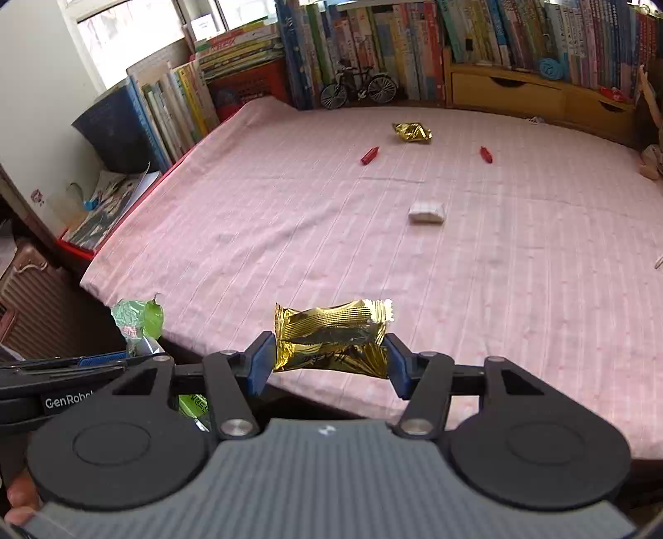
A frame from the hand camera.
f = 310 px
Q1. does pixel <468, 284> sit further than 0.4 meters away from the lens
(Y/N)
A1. N

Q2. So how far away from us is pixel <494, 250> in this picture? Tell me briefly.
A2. 0.299 meters.

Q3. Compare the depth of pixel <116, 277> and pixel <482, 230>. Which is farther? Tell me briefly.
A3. Pixel <116, 277> is deeper.

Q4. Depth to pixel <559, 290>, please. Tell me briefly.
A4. Close to 0.248 meters.

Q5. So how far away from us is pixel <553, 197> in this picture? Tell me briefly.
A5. 0.325 meters.

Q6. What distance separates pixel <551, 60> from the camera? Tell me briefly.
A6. The camera is 0.363 meters from pixel <551, 60>.

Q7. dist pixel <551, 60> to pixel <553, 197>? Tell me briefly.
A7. I get 0.315 meters.

